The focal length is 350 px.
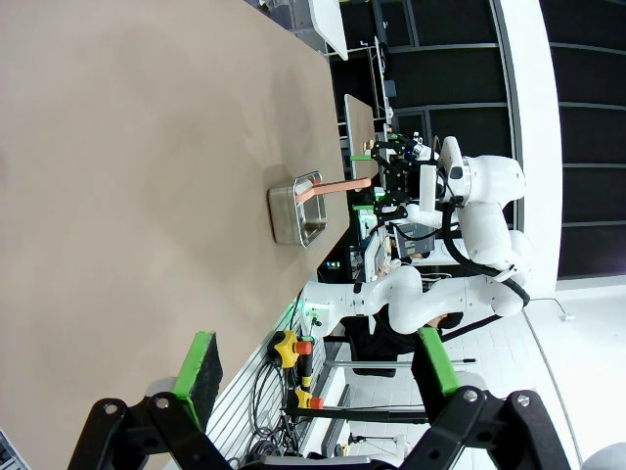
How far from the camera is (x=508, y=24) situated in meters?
3.31

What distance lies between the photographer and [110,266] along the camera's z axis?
28.7 cm

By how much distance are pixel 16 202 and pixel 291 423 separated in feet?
3.14

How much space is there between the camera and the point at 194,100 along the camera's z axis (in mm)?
417

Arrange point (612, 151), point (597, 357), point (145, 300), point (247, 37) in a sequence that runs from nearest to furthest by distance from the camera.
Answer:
point (145, 300)
point (247, 37)
point (597, 357)
point (612, 151)

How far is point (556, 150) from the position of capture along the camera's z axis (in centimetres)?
353.2

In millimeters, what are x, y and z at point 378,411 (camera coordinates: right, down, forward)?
(158, 409, 776)

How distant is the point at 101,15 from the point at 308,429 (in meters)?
1.22

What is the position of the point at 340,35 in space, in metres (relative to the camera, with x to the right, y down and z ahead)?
(0.131, -0.927, 1.422)

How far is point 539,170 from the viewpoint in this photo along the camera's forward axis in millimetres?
3659

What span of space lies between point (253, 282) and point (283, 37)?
0.56 meters

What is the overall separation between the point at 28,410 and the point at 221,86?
1.541 ft

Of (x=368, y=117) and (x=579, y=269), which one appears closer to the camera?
(x=368, y=117)

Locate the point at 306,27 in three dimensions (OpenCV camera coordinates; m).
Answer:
(-0.021, -0.834, 1.223)

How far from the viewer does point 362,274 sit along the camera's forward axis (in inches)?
89.93

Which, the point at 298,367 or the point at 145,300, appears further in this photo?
the point at 298,367

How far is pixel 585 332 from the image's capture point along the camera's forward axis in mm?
2917

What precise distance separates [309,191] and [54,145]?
0.48 metres

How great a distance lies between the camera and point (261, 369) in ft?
2.82

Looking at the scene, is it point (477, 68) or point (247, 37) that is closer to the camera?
point (247, 37)

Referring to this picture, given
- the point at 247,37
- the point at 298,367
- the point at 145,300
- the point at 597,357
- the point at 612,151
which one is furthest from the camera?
the point at 612,151

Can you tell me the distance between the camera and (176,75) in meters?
0.38

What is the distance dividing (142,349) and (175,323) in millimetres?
59
